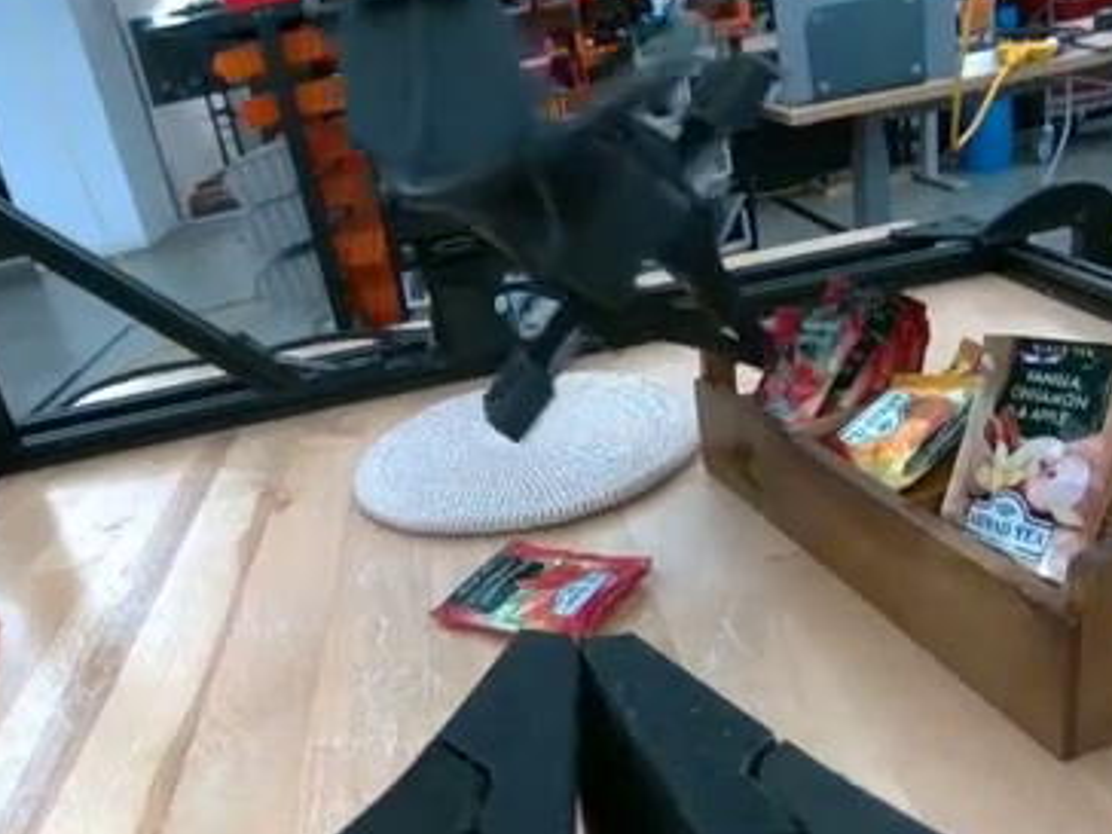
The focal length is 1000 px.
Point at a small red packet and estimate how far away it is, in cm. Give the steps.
Position in the image: (542, 588)
Endpoints: (463, 584), (631, 591)
Apparent size = √((631 - 463)² + (591 - 584)²) = 168 px
True size ≈ 7.6 cm
Depth = focal length × true size / apparent size = 1000 × 7.6 / 168 = 45.2 cm
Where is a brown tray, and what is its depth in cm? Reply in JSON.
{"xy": [1098, 667], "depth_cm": 28.5}
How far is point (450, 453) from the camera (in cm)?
57.7
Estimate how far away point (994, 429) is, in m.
0.312
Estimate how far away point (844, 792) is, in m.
0.068
